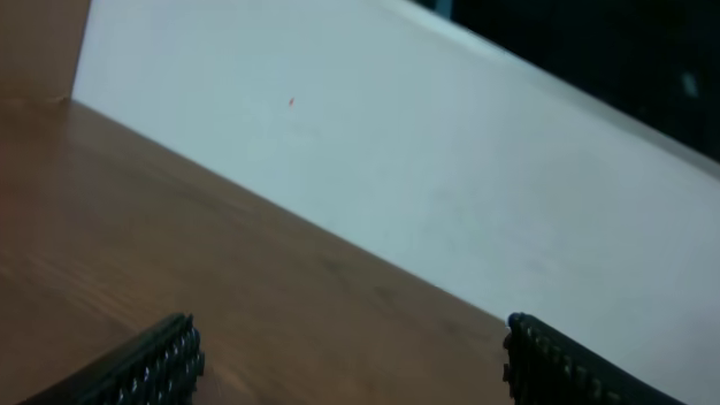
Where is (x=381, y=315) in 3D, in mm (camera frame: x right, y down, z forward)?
(28, 149, 491)

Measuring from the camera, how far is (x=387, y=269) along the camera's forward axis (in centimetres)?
61.4

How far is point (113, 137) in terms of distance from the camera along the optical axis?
570 millimetres

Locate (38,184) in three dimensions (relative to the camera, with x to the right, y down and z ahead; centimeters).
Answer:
(-35.0, -1.9, 40.3)

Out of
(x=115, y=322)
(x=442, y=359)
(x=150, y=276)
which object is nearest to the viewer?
(x=115, y=322)

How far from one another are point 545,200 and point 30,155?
0.698 m

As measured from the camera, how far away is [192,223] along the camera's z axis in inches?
18.65

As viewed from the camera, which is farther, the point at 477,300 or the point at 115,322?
the point at 477,300

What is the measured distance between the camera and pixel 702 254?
0.579 m

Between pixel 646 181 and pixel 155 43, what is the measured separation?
0.783 m

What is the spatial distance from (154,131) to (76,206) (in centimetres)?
25.4

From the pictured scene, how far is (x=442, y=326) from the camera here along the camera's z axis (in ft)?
1.770

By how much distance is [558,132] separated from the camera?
551 mm

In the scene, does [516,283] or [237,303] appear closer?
[237,303]

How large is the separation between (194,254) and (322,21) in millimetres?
372

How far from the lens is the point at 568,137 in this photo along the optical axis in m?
0.552

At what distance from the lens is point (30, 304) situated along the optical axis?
0.931ft

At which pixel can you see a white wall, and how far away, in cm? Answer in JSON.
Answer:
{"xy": [450, 168], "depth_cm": 58.3}
